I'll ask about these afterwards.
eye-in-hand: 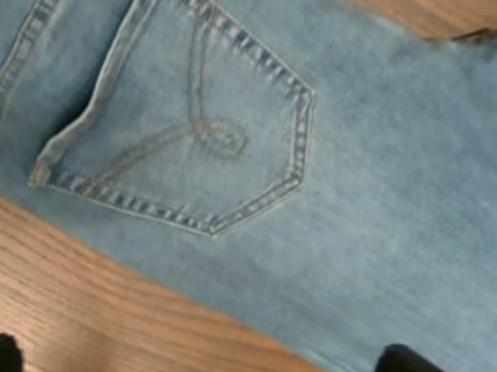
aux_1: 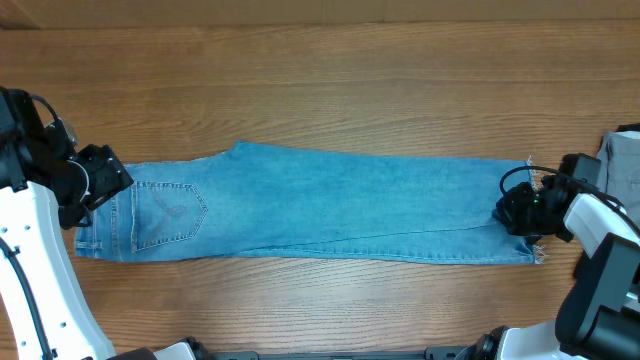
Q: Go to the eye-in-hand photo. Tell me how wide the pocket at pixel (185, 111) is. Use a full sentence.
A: The estimated width of the pocket at pixel (185, 111) is 14.2 centimetres.
